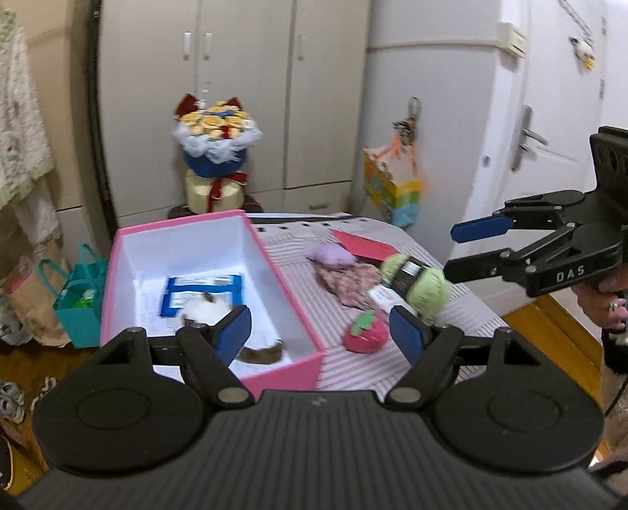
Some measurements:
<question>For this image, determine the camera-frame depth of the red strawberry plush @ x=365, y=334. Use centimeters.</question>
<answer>The red strawberry plush @ x=365, y=334 is at a depth of 37 centimetres.</answer>
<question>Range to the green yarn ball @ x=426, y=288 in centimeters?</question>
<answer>From the lens, the green yarn ball @ x=426, y=288 is about 42 centimetres away.</answer>
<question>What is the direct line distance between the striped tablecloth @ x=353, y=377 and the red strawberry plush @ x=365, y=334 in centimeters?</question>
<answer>Measured point to point, the striped tablecloth @ x=353, y=377 and the red strawberry plush @ x=365, y=334 are 6 centimetres apart.</answer>
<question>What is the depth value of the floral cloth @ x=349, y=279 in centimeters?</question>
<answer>From the lens, the floral cloth @ x=349, y=279 is about 45 centimetres away.</answer>
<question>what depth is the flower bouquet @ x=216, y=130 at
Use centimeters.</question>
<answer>The z-distance from the camera to the flower bouquet @ x=216, y=130 is 73 centimetres.</answer>
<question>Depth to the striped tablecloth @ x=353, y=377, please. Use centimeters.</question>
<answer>The depth of the striped tablecloth @ x=353, y=377 is 34 centimetres.</answer>
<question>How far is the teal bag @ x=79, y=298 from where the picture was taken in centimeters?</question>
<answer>The teal bag @ x=79, y=298 has a depth from the camera of 80 centimetres.</answer>
